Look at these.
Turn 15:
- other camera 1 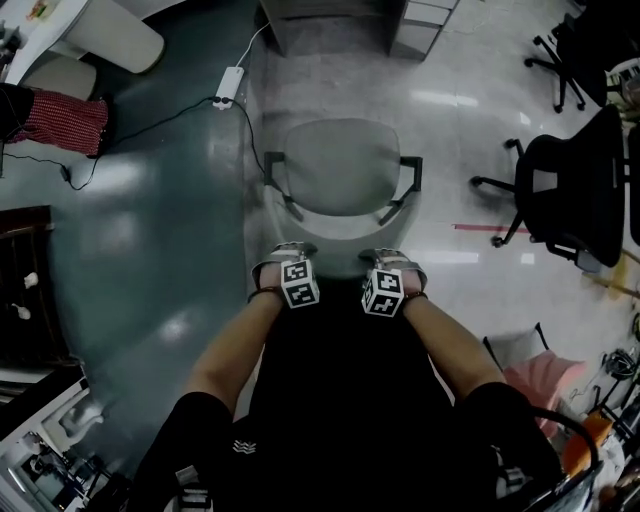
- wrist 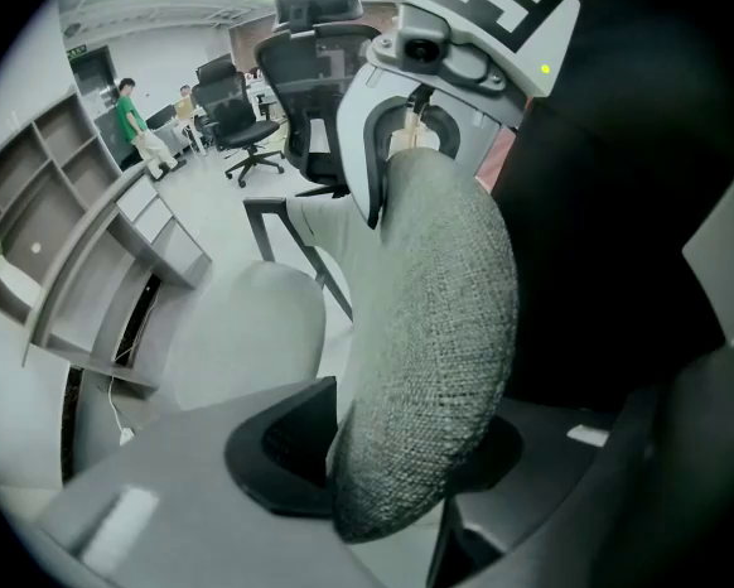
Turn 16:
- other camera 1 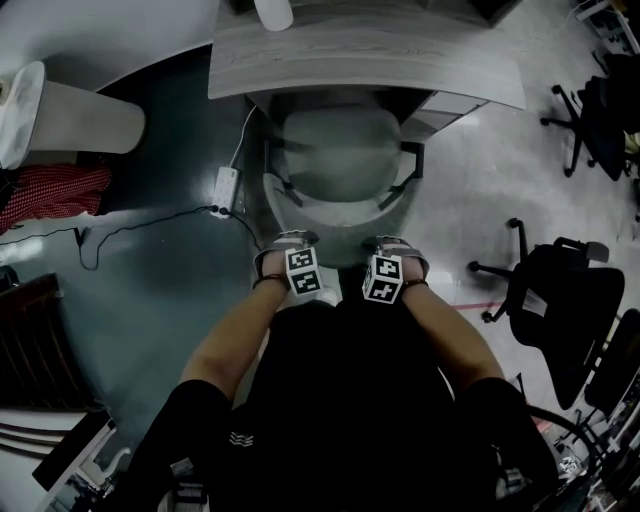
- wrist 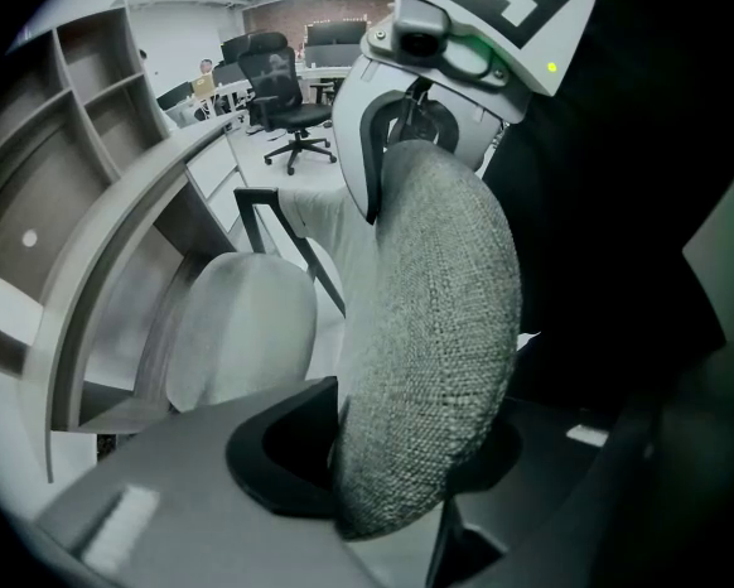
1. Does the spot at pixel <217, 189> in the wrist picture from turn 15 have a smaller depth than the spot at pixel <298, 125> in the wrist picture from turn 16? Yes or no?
no
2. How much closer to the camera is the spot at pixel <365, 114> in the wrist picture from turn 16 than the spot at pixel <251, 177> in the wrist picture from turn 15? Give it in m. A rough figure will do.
1.6 m
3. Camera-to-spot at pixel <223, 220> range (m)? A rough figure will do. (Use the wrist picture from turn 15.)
about 1.3 m
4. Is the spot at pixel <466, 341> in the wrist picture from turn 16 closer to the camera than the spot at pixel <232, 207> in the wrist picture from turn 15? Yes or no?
yes
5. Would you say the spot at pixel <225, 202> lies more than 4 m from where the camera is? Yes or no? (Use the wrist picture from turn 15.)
no
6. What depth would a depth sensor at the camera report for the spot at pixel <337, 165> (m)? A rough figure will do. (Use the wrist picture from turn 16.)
about 1.5 m
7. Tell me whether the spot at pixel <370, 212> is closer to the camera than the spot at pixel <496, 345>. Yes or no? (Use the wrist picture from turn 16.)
no
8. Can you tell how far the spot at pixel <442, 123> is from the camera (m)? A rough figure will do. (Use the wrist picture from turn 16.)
about 0.1 m
